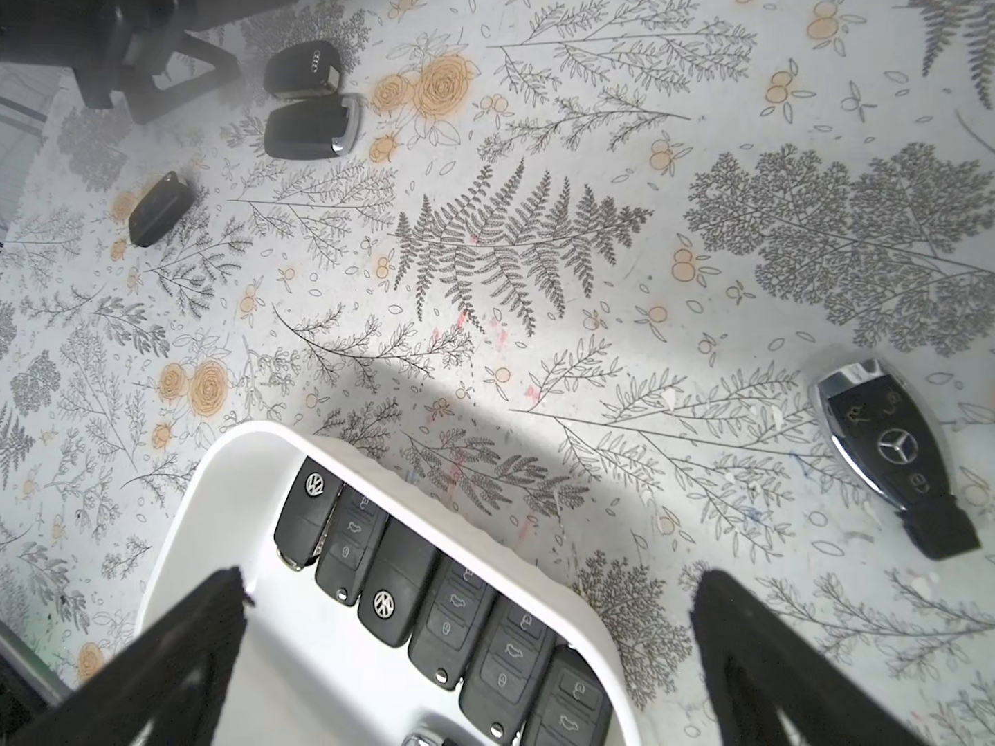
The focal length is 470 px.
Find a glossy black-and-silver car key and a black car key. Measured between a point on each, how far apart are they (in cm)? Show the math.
Glossy black-and-silver car key: pixel (883, 439), depth ≈ 18.8 cm
Black car key: pixel (458, 600), depth ≈ 23.7 cm
Difference in the image plane ≈ 19.4 cm
Depth difference = 23.7 − 18.8 = 4.9 cm
Total distance = √(difference in the image plane² + depth difference²) = √(19.4² + 4.9²) = 20.0 cm
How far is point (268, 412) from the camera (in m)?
0.326
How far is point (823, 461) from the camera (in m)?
0.206
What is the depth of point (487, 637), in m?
0.228
